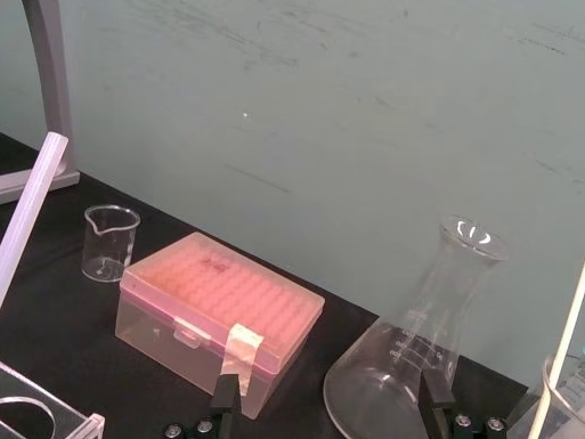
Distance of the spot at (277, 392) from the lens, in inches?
11.8 inches.
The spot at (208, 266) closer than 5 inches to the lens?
Nope.
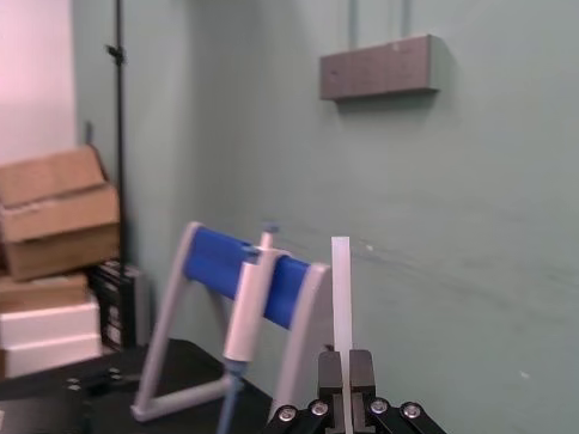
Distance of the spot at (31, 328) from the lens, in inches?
63.9 inches.
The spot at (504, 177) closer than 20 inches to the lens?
Nope.
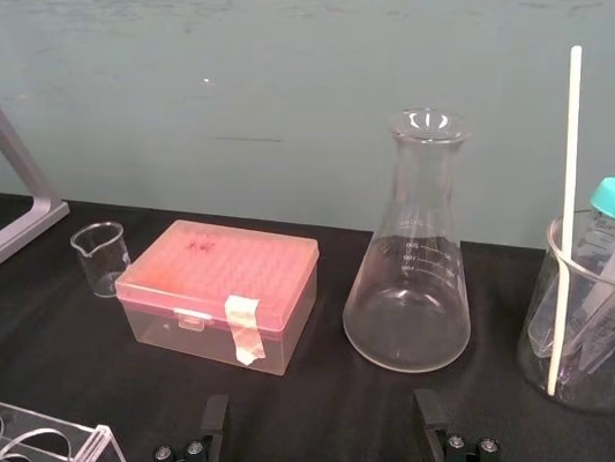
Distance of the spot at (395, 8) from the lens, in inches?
21.9 inches.
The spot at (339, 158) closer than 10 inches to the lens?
Nope.
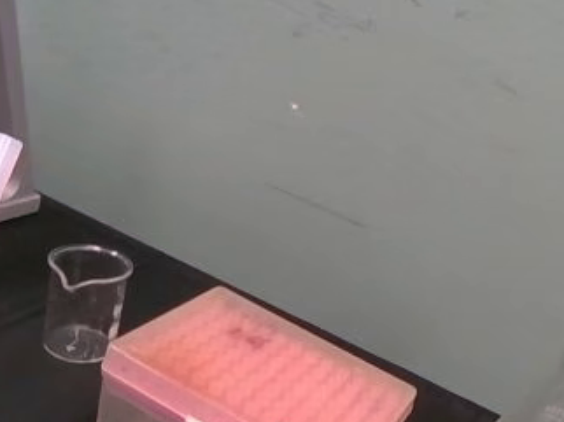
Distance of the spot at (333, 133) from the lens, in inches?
27.2 inches.
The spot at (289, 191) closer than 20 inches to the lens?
Nope.
